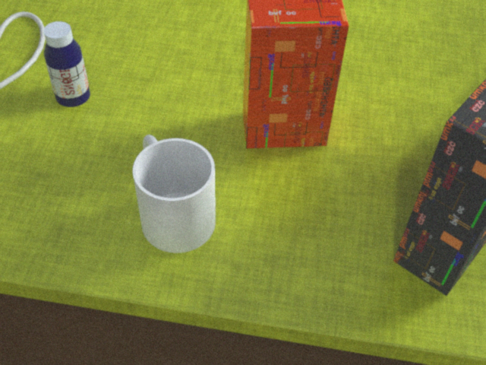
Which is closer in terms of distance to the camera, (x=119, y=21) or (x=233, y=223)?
(x=233, y=223)

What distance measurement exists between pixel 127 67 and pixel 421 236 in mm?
443

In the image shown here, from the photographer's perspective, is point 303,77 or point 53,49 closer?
point 303,77

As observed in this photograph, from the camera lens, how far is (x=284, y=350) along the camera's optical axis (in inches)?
53.85

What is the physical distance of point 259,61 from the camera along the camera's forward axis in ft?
2.152

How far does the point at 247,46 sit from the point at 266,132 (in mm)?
108

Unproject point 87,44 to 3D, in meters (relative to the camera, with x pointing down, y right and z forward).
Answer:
(-0.185, -0.208, 0.869)

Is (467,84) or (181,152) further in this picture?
(467,84)

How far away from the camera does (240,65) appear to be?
0.851 meters

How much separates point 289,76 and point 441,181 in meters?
0.205

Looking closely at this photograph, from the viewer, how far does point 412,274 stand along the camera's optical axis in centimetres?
65.6

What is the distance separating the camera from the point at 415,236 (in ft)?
2.024

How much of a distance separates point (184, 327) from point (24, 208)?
0.764 m

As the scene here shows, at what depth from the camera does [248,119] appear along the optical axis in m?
0.720

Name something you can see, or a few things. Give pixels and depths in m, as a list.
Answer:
- mug [171, 179]: 0.690 m

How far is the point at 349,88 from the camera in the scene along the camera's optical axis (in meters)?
0.828

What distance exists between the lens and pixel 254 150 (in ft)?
2.481

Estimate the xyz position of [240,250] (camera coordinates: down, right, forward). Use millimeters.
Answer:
(70, -3, 669)
